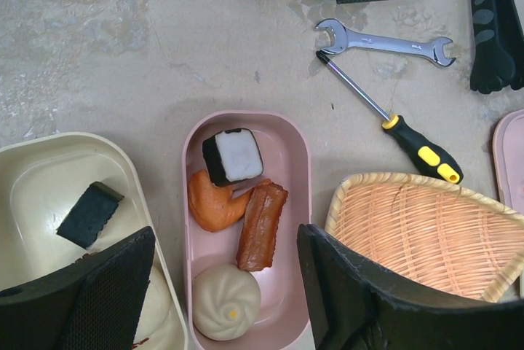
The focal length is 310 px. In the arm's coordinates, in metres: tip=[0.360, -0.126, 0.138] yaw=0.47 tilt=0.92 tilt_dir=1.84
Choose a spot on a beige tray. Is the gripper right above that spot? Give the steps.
Beige tray: at (28, 182)
Going straight down, the gripper lands at: (202, 214)
Gap right in the image ≈ -0.127 m
Gap up in the image ≈ 0.023 m
Image right, in the arm's axes = (cos(yaw), sin(yaw)) = (cos(0.47), sin(0.47)) = (0.892, 0.453)
Image up, in the arm's axes = (-sin(yaw), cos(yaw)) = (-0.453, 0.892)
Move = gap right * image right + gap up * image up = -0.127 * (0.892, 0.453) + 0.023 * (-0.453, 0.892) = (-0.124, -0.037) m
Target = tip + move = (0.360, -0.126) + (-0.124, -0.037) = (0.236, -0.163) m
Distance to move = sqrt((-0.124)^2 + (-0.037)^2) = 0.129 m
Lined up (within 0.02 m)? 0.129 >= 0.02, so no
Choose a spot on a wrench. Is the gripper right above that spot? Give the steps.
Wrench: at (346, 39)
Going straight down, the gripper lands at: (202, 214)
Gap right in the image ≈ 0.138 m
Gap up in the image ≈ 0.166 m
Image right, in the arm's axes = (cos(yaw), sin(yaw)) = (cos(0.47), sin(0.47)) = (0.892, 0.453)
Image up, in the arm's axes = (-sin(yaw), cos(yaw)) = (-0.453, 0.892)
Move = gap right * image right + gap up * image up = 0.138 * (0.892, 0.453) + 0.166 * (-0.453, 0.892) = (0.048, 0.211) m
Target = tip + move = (0.360, -0.126) + (0.048, 0.211) = (0.408, 0.085) m
Distance to move = sqrt(0.048^2 + 0.211^2) = 0.216 m
Lined up (within 0.02 m)? 0.216 >= 0.02, so no
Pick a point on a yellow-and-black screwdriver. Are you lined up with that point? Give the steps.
Yellow-and-black screwdriver: at (437, 165)
Going straight down, the gripper lands at: (202, 214)
Gap right in the image ≈ 0.233 m
Gap up in the image ≈ 0.045 m
Image right, in the arm's axes = (cos(yaw), sin(yaw)) = (cos(0.47), sin(0.47)) = (0.892, 0.453)
Image up, in the arm's axes = (-sin(yaw), cos(yaw)) = (-0.453, 0.892)
Move = gap right * image right + gap up * image up = 0.233 * (0.892, 0.453) + 0.045 * (-0.453, 0.892) = (0.187, 0.146) m
Target = tip + move = (0.360, -0.126) + (0.187, 0.146) = (0.547, 0.020) m
Distance to move = sqrt(0.187^2 + 0.146^2) = 0.237 m
Lined up (within 0.02 m)? 0.237 >= 0.02, so no
